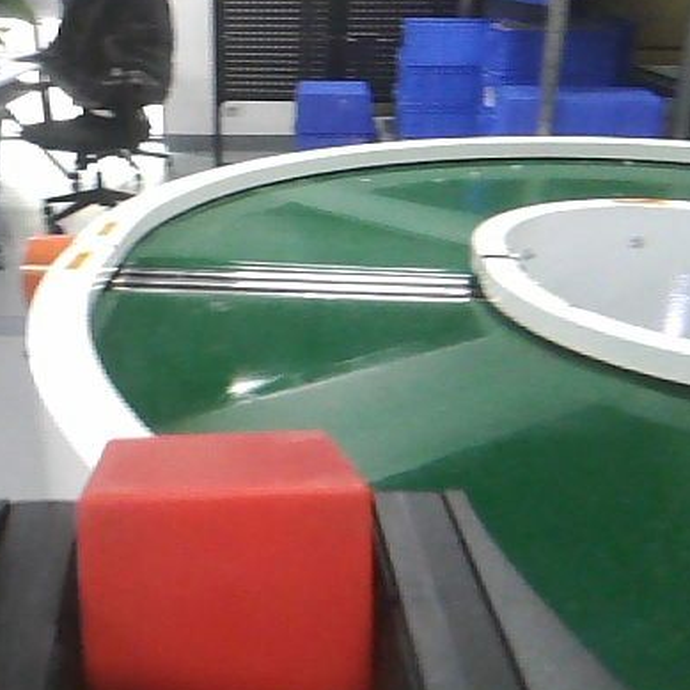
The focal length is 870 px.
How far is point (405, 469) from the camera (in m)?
0.739
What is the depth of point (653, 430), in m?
0.799
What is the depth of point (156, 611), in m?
0.103
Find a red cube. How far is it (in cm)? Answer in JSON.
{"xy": [224, 600], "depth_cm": 10.4}
